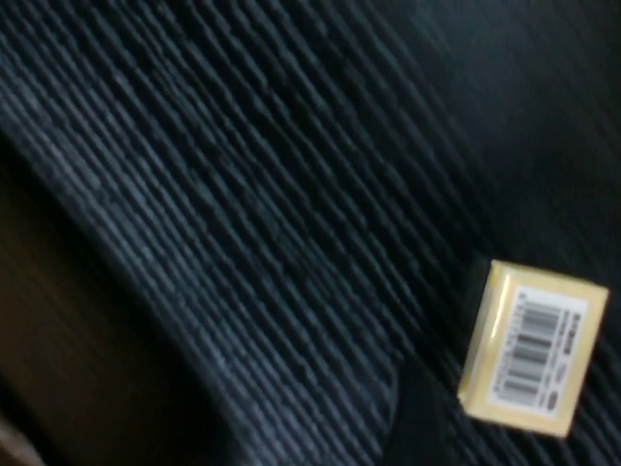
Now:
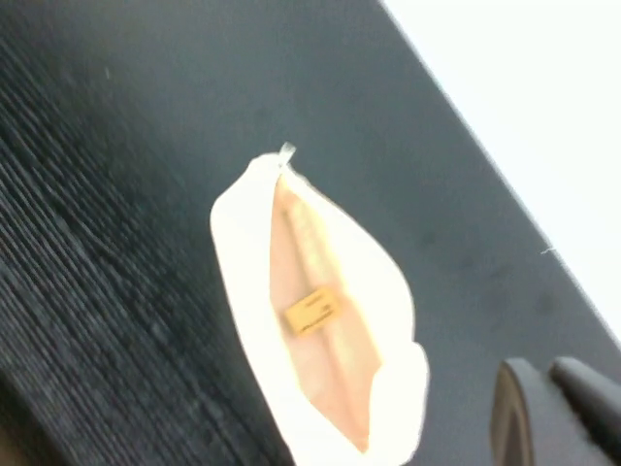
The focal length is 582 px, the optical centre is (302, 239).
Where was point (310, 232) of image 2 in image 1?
out of view
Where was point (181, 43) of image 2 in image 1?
out of view
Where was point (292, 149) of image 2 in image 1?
out of view
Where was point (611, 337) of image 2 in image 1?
out of view
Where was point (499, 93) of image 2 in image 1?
out of view
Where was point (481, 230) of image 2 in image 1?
out of view
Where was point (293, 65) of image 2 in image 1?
out of view
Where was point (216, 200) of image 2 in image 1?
out of view
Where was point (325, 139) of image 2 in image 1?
out of view
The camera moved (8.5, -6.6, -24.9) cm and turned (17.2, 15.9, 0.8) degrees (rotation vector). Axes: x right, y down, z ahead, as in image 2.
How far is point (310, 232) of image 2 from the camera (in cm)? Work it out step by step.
Match in image 1: out of view, so can't triangulate
Depth by eye ≈ 40.7 cm
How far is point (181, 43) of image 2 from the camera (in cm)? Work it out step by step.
Match in image 1: out of view, so can't triangulate
Depth by eye ≈ 40.2 cm
